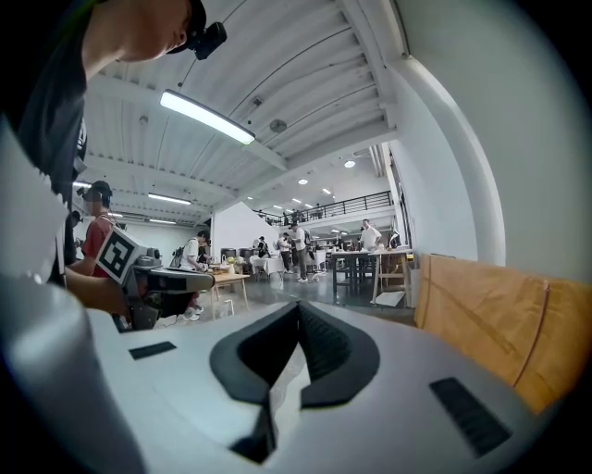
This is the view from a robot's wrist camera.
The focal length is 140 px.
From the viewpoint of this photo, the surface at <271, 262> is 379.8 centimetres away.
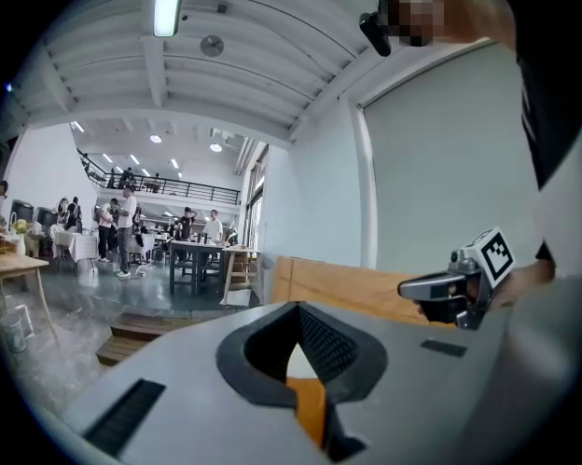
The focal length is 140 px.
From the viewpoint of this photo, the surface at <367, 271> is 78.0 centimetres away.
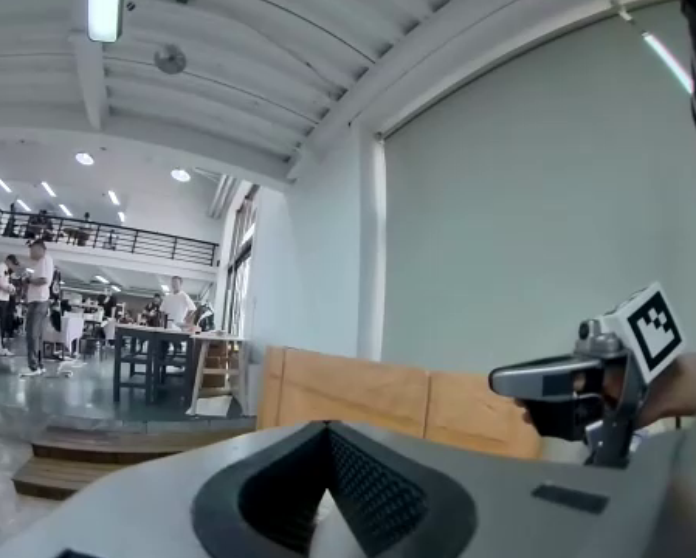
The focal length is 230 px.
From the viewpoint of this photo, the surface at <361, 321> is 127.2 centimetres away.
